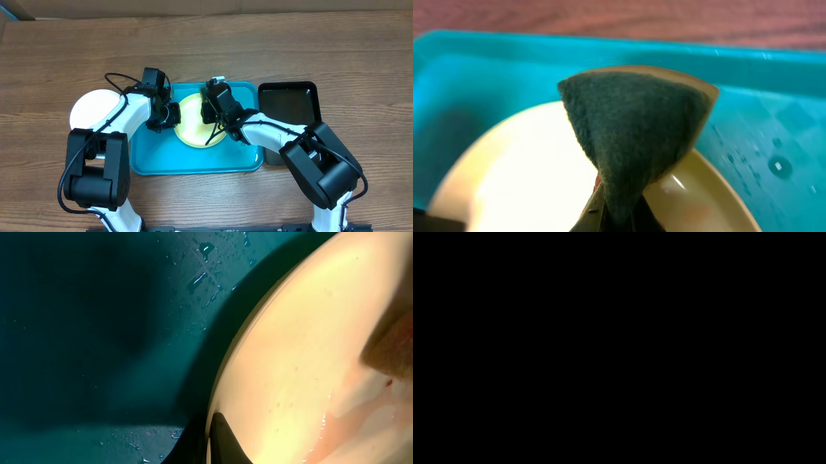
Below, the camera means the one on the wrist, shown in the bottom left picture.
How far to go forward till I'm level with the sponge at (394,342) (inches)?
approximately 1.2 inches
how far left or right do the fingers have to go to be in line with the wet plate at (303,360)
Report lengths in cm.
right by 4.8 centimeters
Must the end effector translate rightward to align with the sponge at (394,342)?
yes
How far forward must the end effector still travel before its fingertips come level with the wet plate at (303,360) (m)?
approximately 0.018 meters
